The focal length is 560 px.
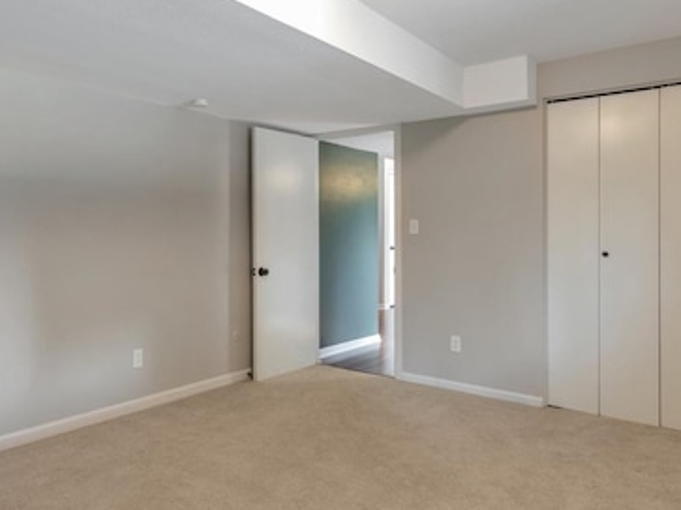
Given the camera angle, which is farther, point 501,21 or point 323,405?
point 323,405

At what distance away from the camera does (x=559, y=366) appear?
167 inches

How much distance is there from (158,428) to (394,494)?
4.93ft

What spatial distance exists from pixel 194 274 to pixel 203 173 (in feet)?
2.58

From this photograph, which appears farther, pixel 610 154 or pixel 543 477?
pixel 610 154

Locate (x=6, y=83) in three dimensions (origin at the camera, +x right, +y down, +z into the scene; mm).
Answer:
(-1876, -968, 2827)

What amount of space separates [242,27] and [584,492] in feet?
8.59

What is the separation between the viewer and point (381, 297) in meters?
8.60

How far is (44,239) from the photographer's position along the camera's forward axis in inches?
121

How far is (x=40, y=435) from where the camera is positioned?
308cm

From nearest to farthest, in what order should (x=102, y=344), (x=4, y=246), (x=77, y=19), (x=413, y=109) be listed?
1. (x=77, y=19)
2. (x=4, y=246)
3. (x=102, y=344)
4. (x=413, y=109)

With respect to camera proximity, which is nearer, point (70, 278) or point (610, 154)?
point (70, 278)

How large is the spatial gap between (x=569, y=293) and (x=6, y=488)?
3.63 m

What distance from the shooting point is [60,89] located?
10.2ft

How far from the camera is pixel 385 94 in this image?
11.9 feet

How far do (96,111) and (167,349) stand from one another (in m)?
1.74

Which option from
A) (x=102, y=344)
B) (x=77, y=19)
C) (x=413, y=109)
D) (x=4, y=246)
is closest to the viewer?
(x=77, y=19)

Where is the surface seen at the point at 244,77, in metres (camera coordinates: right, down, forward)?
(-0.55, -1.01, 3.09)

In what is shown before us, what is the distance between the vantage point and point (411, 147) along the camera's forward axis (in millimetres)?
4704

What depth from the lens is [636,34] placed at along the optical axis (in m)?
3.61

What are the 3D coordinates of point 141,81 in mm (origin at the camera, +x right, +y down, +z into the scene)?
(-1184, -1037, 3131)

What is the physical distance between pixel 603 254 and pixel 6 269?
3746 mm

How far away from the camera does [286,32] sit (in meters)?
2.38
